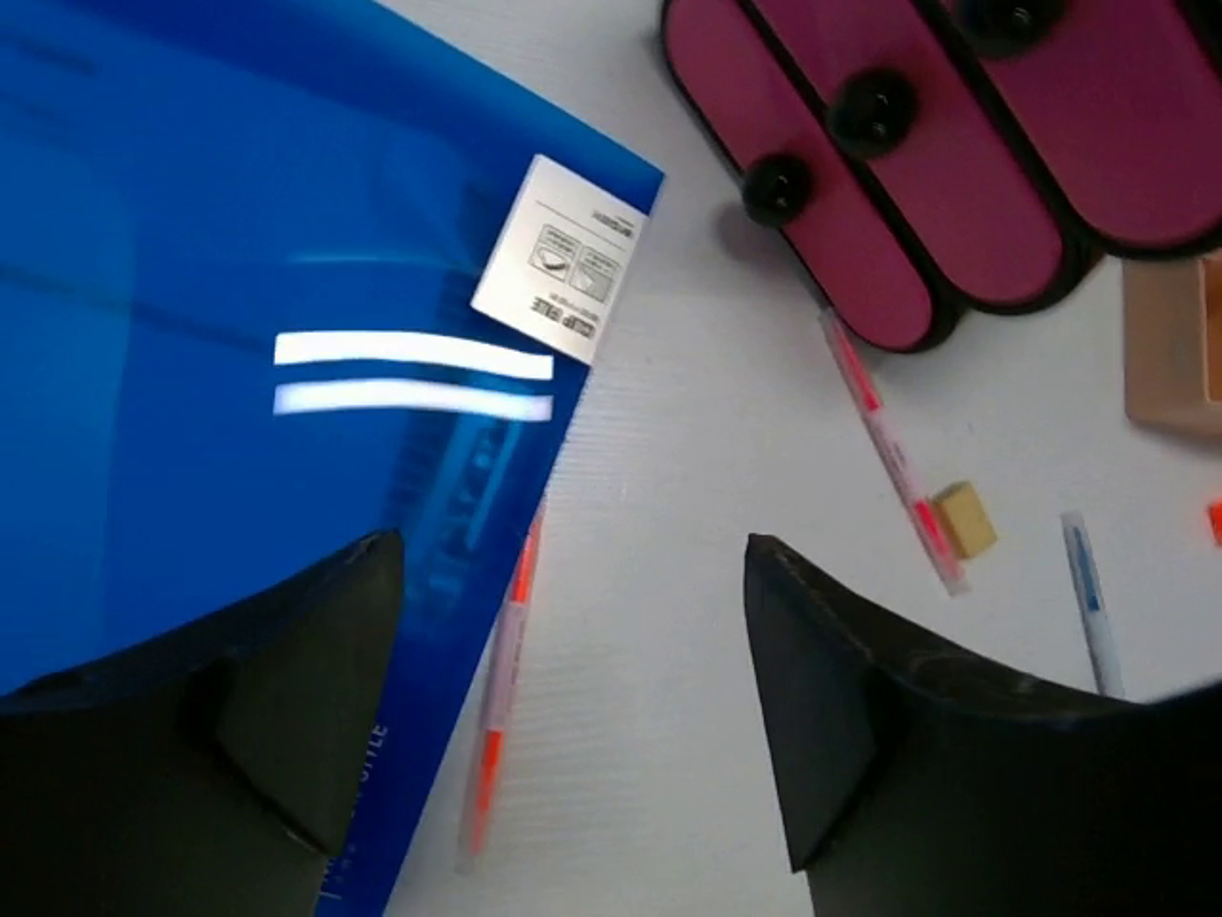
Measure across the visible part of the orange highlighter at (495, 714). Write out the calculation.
True span ≈ 12.1 cm
Endpoints: (471, 863), (524, 545)
Apparent span = √((524 - 471)² + (863 - 545)²) = 322 px
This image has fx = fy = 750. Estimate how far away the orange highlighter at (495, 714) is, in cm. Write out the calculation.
Distance from the camera = focal length · true span / apparent span = 750 · 12.1 / 322 = 28.2 cm
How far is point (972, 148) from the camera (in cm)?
25.7
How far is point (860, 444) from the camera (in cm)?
36.1
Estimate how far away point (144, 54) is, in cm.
27.1
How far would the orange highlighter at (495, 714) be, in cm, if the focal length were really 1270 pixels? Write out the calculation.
Distance from the camera = focal length · true span / apparent span = 1270 · 12.1 / 322 = 47.7 cm
